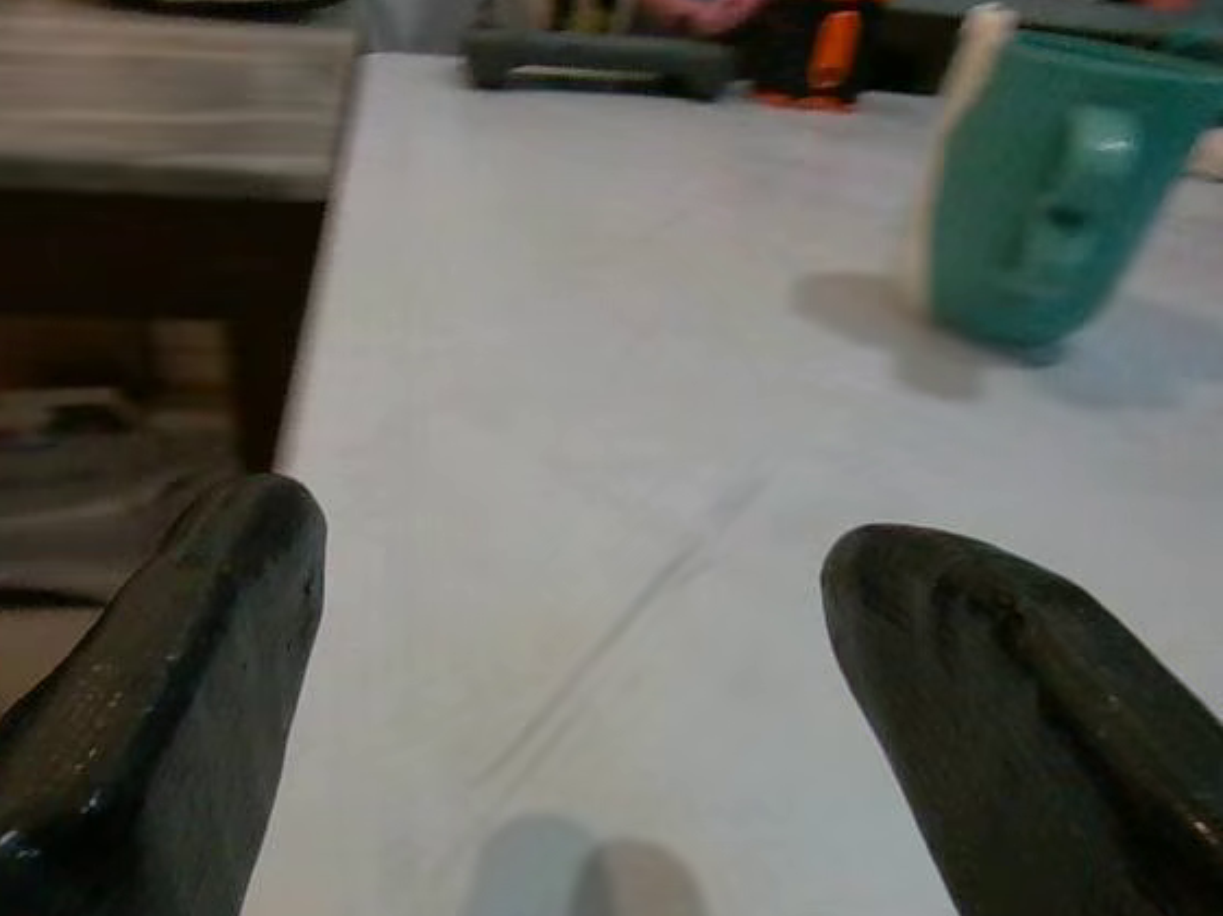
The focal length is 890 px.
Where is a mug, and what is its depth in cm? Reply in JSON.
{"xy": [1049, 188], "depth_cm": 27.2}
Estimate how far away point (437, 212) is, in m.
0.39
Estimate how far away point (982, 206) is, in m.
0.30
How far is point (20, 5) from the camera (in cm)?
71.3
